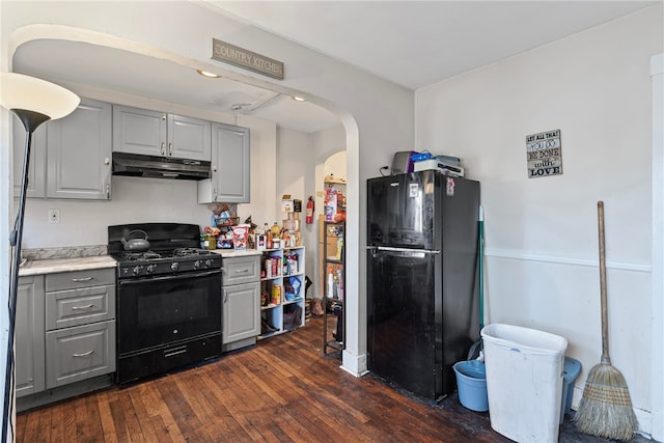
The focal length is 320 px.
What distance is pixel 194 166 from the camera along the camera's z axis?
312cm

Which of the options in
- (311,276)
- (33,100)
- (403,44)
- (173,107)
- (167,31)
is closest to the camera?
(33,100)

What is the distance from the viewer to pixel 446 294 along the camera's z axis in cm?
225

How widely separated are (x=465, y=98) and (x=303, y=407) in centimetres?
271

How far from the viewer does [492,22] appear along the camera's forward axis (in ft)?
6.70

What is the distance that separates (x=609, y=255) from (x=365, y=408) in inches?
72.2

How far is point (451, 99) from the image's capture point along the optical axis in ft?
9.28

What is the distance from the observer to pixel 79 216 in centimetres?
285

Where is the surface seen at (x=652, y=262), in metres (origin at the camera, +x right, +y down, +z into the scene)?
(1.85, 0.24, 1.87)

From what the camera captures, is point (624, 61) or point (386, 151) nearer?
point (624, 61)

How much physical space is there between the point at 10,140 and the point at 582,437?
3.27 m

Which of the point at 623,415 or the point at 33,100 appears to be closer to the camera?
the point at 33,100

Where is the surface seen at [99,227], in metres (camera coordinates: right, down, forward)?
(-2.11, 0.06, 2.94)

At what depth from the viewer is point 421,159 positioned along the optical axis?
2566 millimetres

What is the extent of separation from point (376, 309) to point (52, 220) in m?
2.80

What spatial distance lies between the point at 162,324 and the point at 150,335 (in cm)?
11

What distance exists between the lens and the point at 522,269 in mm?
2410

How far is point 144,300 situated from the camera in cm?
256

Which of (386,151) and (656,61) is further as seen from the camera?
(386,151)

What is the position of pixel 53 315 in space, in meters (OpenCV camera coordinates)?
(-1.91, 0.65, 2.21)

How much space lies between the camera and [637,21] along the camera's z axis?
194 cm

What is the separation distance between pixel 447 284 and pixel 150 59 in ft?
8.91

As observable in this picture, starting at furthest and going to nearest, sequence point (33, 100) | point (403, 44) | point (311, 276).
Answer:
point (311, 276)
point (403, 44)
point (33, 100)
